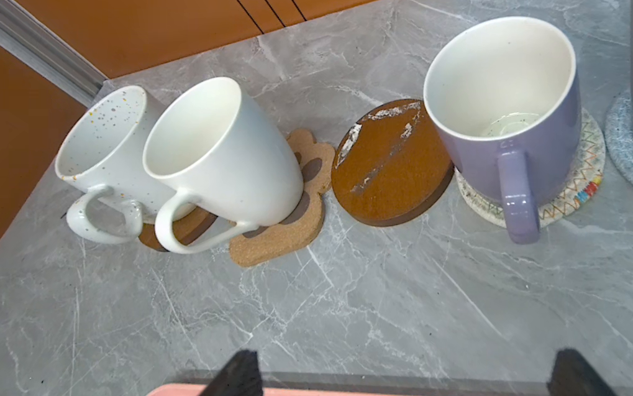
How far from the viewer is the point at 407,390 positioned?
26.1 cm

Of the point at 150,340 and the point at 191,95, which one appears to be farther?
the point at 150,340

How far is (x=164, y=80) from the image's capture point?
2.104ft

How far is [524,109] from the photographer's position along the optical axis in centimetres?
27.7

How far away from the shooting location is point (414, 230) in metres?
0.307

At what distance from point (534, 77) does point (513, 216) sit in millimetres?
106

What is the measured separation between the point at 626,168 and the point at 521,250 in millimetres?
83

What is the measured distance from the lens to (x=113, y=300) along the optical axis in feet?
1.486

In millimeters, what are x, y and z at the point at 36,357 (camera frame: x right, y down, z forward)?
(-242, 128, 472)

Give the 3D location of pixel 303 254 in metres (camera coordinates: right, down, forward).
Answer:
(-0.006, 0.040, 0.354)

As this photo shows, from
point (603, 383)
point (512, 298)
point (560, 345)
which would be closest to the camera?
point (603, 383)

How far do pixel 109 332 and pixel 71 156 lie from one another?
0.480ft

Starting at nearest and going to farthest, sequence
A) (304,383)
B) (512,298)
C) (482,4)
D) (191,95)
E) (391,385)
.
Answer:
(512,298) < (391,385) < (304,383) < (191,95) < (482,4)

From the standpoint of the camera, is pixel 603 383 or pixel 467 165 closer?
pixel 603 383

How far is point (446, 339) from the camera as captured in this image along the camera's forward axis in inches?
10.22

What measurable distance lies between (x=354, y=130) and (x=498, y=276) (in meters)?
0.175

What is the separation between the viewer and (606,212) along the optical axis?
0.233 meters

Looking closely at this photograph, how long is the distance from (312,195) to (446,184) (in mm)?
118

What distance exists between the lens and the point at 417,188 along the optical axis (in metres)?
0.309

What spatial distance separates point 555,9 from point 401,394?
0.317m

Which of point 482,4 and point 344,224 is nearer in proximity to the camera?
point 344,224

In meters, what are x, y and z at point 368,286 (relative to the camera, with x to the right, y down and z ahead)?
(0.039, 0.057, 0.307)

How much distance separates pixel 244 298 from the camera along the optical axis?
1.203 feet
